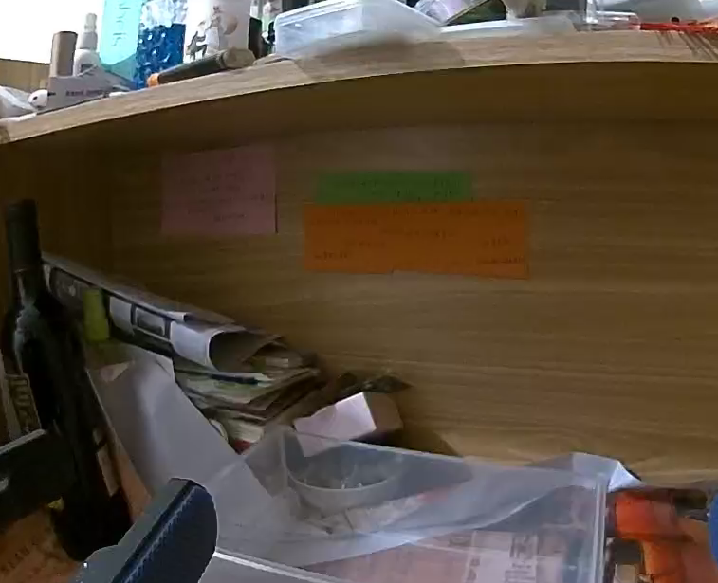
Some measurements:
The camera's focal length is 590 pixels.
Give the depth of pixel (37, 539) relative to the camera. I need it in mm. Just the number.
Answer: 435
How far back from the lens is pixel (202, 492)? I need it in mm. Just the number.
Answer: 106
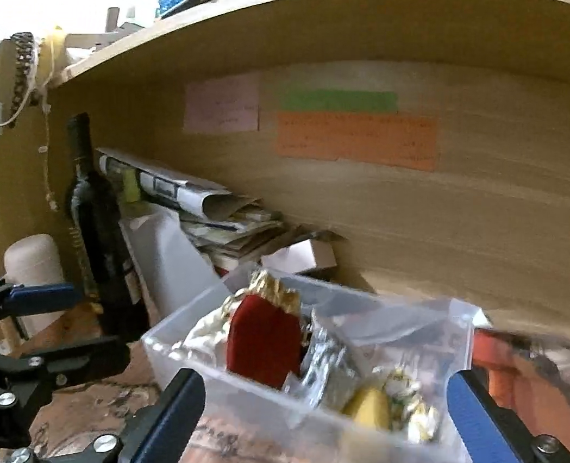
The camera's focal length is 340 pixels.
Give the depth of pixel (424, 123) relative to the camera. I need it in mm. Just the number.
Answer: 347
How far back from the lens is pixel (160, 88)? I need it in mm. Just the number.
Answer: 529
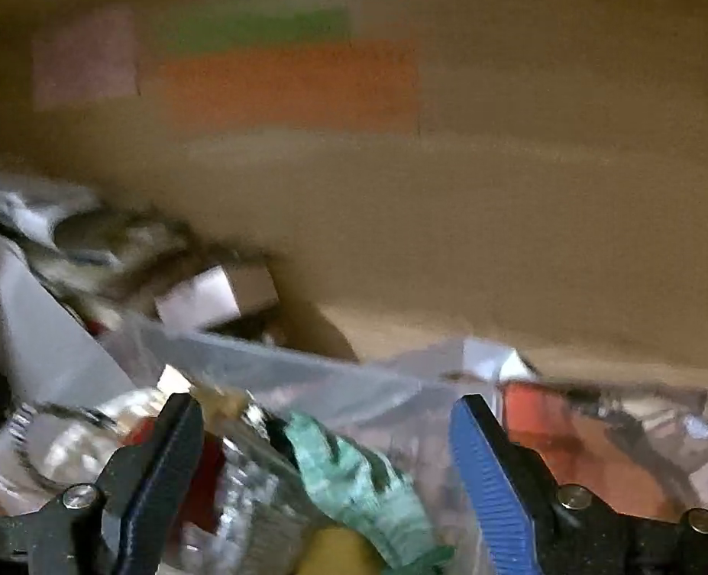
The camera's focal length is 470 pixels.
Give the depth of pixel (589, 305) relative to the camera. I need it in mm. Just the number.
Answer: 328
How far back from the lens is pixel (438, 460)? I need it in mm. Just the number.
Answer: 303
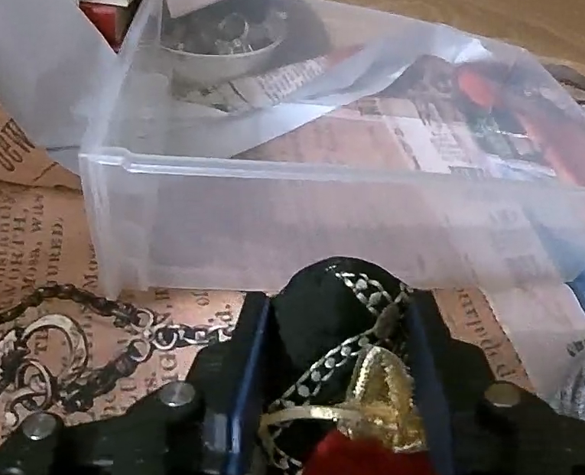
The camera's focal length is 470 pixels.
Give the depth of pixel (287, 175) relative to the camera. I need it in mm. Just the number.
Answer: 144
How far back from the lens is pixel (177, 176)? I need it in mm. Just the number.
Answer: 137
